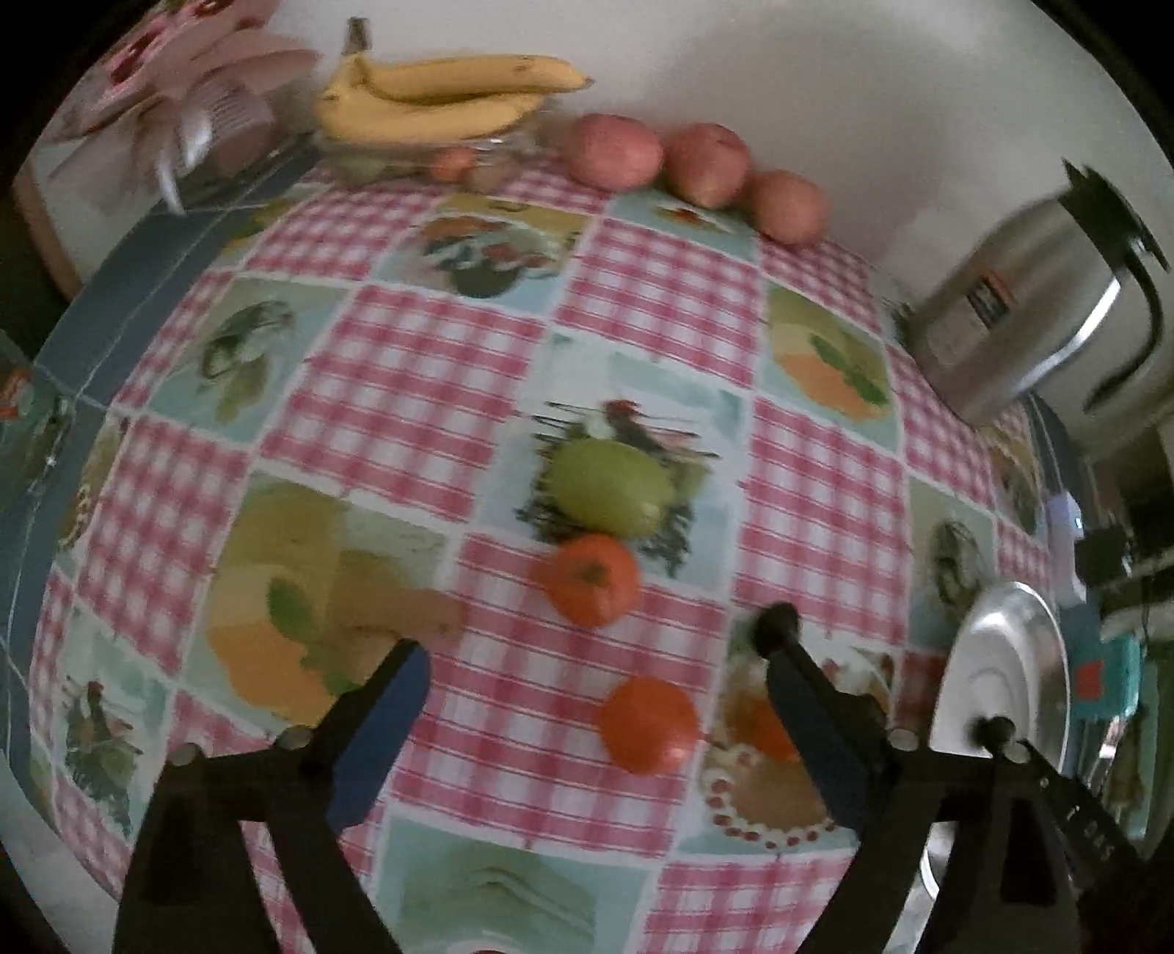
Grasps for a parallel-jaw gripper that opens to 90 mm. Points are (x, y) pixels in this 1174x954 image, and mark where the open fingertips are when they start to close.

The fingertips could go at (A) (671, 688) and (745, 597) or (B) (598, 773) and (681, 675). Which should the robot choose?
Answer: B

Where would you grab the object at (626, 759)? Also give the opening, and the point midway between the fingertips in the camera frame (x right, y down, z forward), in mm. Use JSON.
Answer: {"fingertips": [[605, 786], [669, 658]], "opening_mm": 61, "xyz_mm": [18, 84, 170]}

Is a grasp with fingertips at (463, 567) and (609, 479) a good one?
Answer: No

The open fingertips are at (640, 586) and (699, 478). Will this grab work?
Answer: No

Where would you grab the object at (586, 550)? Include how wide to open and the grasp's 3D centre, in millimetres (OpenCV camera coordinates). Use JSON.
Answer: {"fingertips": [[539, 539], [639, 636]], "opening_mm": 58, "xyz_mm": [-2, 29, 185]}

